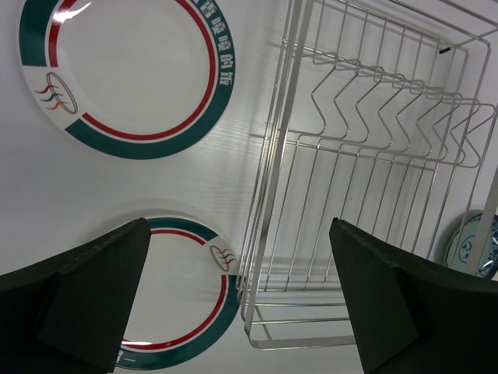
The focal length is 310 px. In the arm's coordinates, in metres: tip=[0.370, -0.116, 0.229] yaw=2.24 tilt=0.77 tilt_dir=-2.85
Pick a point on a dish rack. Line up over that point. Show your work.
Dish rack: pixel (377, 136)
Going straight down, the gripper lands at: (181, 174)
Error right in the image ≈ 0.272 m
Error up in the image ≈ 0.041 m
Image right, in the arm's axes = (cos(yaw), sin(yaw)) = (cos(2.24), sin(2.24)) = (-0.620, 0.784)
Image up, in the arm's axes = (-sin(yaw), cos(yaw)) = (-0.784, -0.620)
Move = error right × image right + error up × image up = 0.272 × (-0.620, 0.784) + 0.041 × (-0.784, -0.620) = (-0.201, 0.188) m
Goal = tip + move = (0.370, -0.116) + (-0.201, 0.188) = (0.169, 0.072) m
Length of the move = √((-0.201)² + 0.188²) = 0.275 m
Lined up to begin with (within 0.02 m)? 0.275 ≥ 0.02, so no
